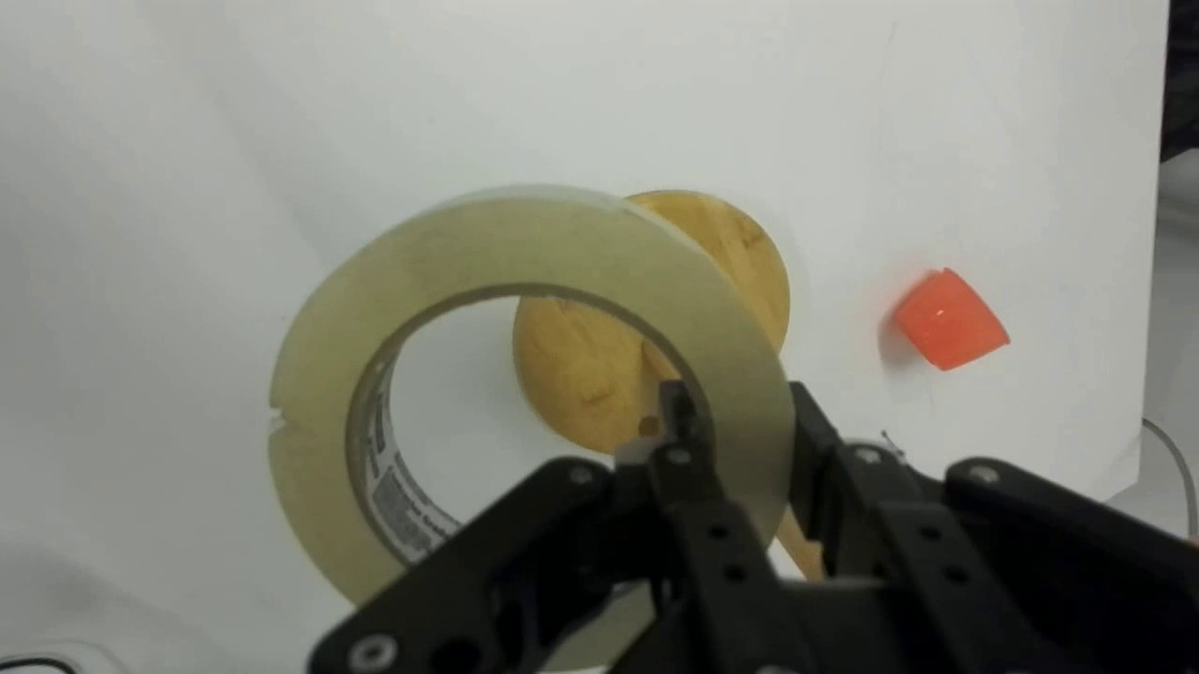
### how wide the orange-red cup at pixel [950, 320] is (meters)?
It's about 0.055 m across.

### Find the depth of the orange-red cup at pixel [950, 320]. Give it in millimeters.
Depth: 404 mm.

